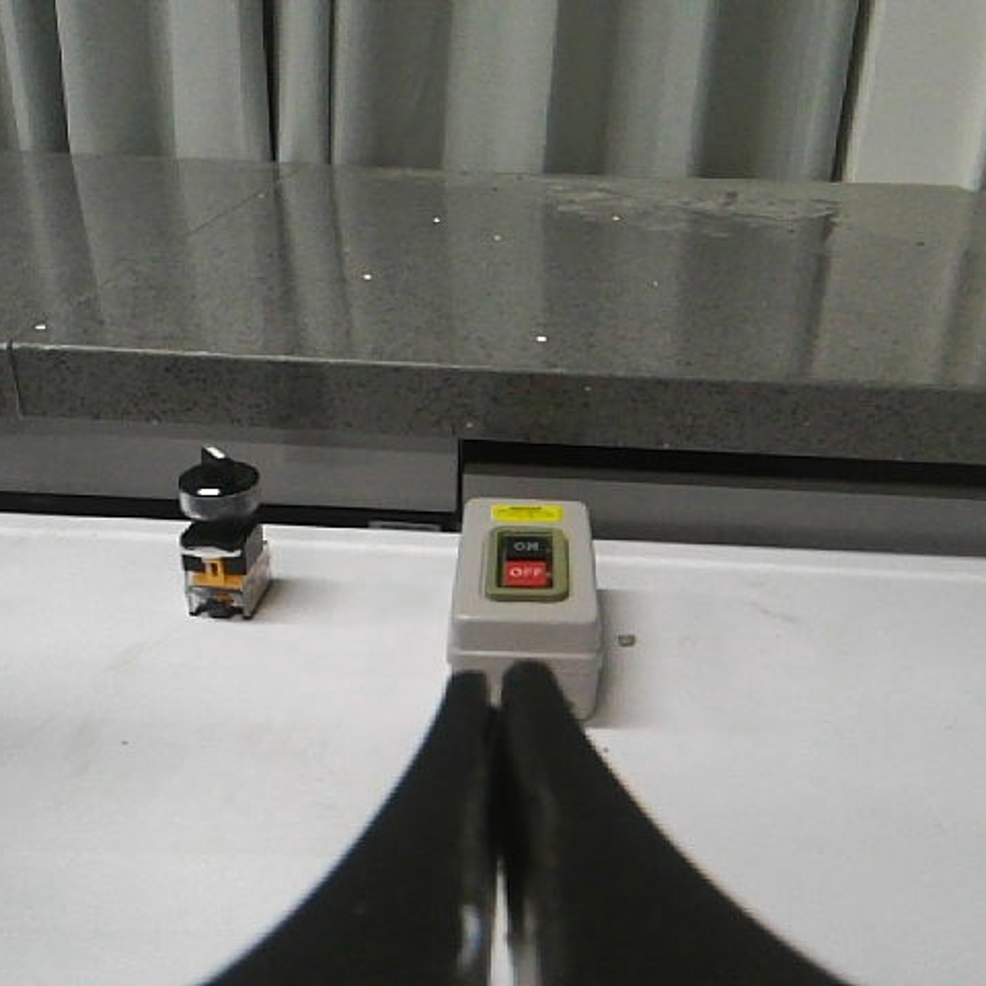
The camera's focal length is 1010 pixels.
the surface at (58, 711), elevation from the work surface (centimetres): 0
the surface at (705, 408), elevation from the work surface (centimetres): 8
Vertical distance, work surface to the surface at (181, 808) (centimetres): 0
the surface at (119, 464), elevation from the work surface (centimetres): 3
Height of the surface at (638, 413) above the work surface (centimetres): 8
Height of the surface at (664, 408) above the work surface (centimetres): 8
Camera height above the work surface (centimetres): 26
